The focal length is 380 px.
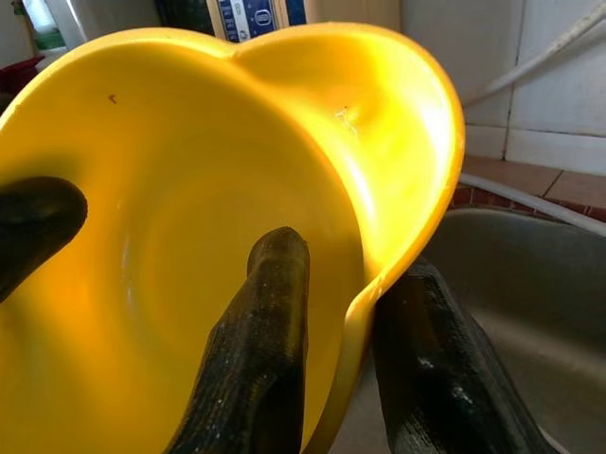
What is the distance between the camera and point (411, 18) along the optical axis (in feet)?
1.329

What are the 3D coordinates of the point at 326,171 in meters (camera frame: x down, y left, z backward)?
(-0.013, -0.006, -0.098)

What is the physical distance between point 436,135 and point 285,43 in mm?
34

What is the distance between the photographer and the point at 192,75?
0.087 m

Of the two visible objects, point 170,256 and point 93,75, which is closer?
point 93,75

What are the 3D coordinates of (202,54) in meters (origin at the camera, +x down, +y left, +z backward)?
(-0.035, 0.021, -0.079)

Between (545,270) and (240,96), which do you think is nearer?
(240,96)

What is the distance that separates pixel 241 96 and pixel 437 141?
0.047m

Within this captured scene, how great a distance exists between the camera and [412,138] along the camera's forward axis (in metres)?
0.075

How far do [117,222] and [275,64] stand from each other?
9.2 centimetres

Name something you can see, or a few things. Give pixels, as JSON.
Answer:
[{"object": "bowl", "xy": [181, 181]}]

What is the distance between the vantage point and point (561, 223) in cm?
31.4

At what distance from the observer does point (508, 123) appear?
0.389 metres

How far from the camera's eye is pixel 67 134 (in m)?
0.112

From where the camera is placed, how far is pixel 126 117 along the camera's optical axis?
0.369 ft

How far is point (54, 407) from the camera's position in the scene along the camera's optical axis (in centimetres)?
12.4

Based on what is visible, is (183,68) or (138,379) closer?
(183,68)

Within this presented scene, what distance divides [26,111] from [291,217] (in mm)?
76
